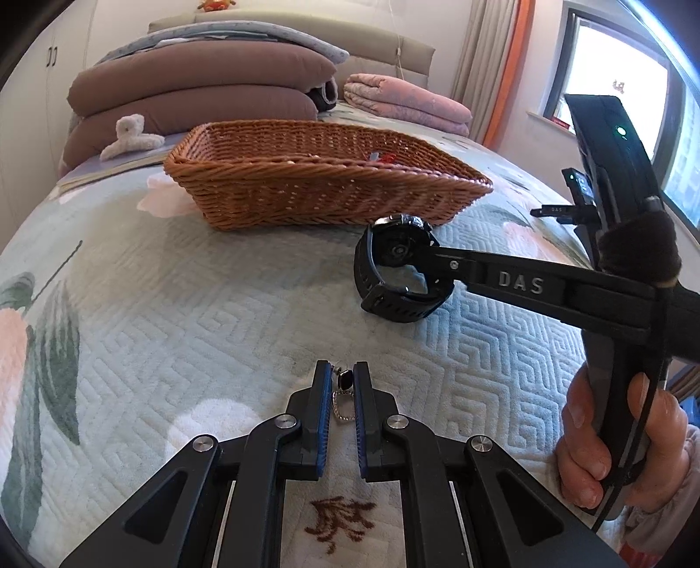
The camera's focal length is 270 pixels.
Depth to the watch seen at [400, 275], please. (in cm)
Depth: 19.1 cm.
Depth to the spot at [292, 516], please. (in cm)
Depth: 7.8 cm.
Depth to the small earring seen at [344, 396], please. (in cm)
Depth: 12.2 cm.
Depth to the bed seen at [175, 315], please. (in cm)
Depth: 13.4 cm.
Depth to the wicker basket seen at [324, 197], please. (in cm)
Depth: 18.7 cm.
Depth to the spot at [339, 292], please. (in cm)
Depth: 16.9 cm.
